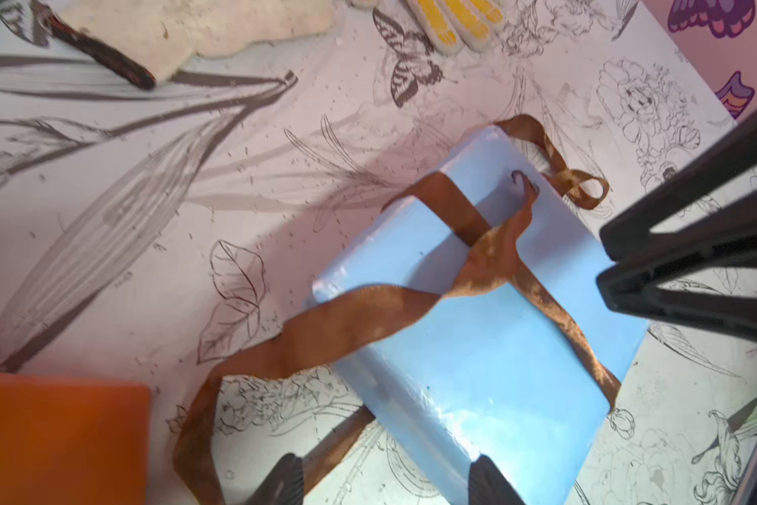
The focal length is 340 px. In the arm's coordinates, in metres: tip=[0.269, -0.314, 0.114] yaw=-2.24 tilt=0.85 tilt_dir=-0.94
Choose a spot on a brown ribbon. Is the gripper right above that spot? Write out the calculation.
Brown ribbon: at (369, 313)
Going straight down, the gripper lands at: (335, 443)
Offset right in the image ≈ -0.002 m
Offset up in the image ≈ 0.047 m
Image right, in the arm's axes = (cos(yaw), sin(yaw)) = (cos(-2.24), sin(-2.24)) = (-0.620, -0.784)
Image up, in the arm's axes = (-sin(yaw), cos(yaw)) = (0.784, -0.620)
Move = offset right × image right + offset up × image up = -0.002 × (-0.620, -0.784) + 0.047 × (0.784, -0.620) = (0.038, -0.028) m
New position = tip + move = (0.269, -0.314) + (0.038, -0.028) = (0.307, -0.342) m
Distance to move = √(0.038² + (-0.028)²) = 0.047 m
Lined up (within 0.02 m)? 0.047 ≥ 0.02, so no
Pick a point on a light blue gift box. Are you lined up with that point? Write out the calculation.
Light blue gift box: at (477, 383)
Going straight down, the gripper lands at: (335, 443)
Offset right in the image ≈ 0.044 m
Offset up in the image ≈ 0.025 m
Image right, in the arm's axes = (cos(yaw), sin(yaw)) = (cos(-2.24), sin(-2.24)) = (-0.620, -0.784)
Image up, in the arm's axes = (-sin(yaw), cos(yaw)) = (0.784, -0.620)
Move = offset right × image right + offset up × image up = 0.044 × (-0.620, -0.784) + 0.025 × (0.784, -0.620) = (-0.008, -0.050) m
New position = tip + move = (0.269, -0.314) + (-0.008, -0.050) = (0.261, -0.364) m
Distance to move = √((-0.008)² + (-0.050)²) = 0.051 m
Lined up (within 0.02 m)? 0.051 ≥ 0.02, so no
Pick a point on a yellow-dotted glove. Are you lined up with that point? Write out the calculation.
Yellow-dotted glove: at (450, 6)
Going straight down, the gripper lands at: (335, 443)
Offset right in the image ≈ 0.087 m
Offset up in the image ≈ 0.340 m
Image right, in the arm's axes = (cos(yaw), sin(yaw)) = (cos(-2.24), sin(-2.24)) = (-0.620, -0.784)
Image up, in the arm's axes = (-sin(yaw), cos(yaw)) = (0.784, -0.620)
Move = offset right × image right + offset up × image up = 0.087 × (-0.620, -0.784) + 0.340 × (0.784, -0.620) = (0.213, -0.279) m
New position = tip + move = (0.269, -0.314) + (0.213, -0.279) = (0.482, -0.593) m
Distance to move = √(0.213² + (-0.279)²) = 0.351 m
Lined up (within 0.02 m)? 0.351 ≥ 0.02, so no
